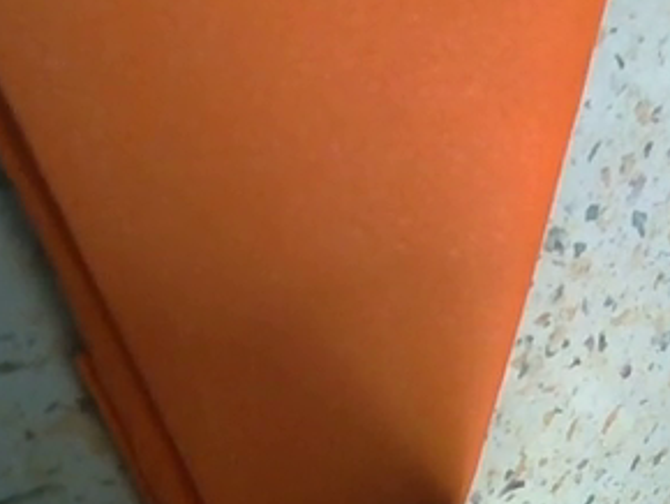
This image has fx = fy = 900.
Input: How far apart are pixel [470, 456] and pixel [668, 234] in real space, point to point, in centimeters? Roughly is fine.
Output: about 4 centimeters
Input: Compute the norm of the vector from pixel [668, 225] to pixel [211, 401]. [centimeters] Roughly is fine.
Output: about 6 centimeters
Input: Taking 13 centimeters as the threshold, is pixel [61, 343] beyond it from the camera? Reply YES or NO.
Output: NO
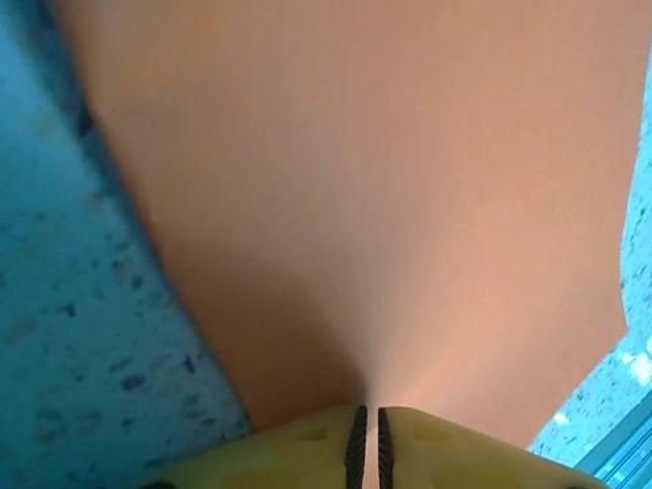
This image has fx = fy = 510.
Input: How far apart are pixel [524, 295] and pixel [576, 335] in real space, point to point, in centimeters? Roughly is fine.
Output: about 4 centimeters
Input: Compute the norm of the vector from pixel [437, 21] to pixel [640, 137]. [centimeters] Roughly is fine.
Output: about 7 centimeters
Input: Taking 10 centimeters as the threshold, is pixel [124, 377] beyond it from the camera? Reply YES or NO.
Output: NO
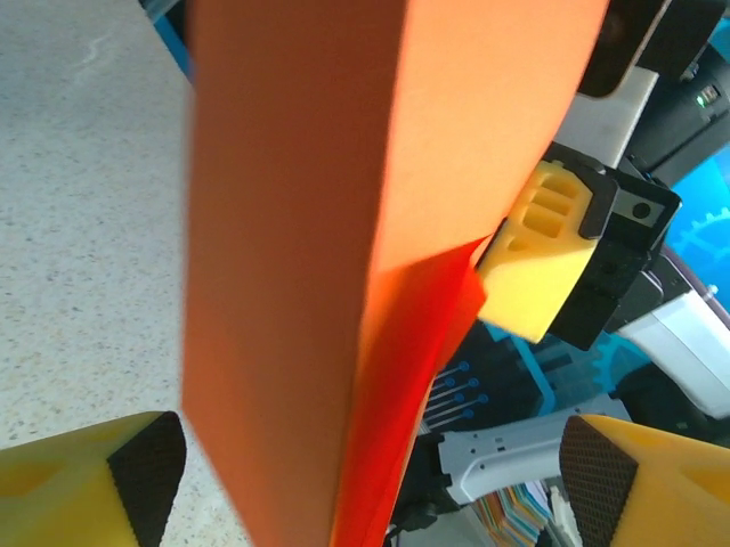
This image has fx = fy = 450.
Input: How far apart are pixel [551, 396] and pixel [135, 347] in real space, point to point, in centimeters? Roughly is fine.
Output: about 67 centimeters
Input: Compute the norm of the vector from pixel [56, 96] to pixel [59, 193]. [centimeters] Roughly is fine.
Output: about 13 centimeters
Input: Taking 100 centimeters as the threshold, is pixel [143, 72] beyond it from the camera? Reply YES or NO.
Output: NO
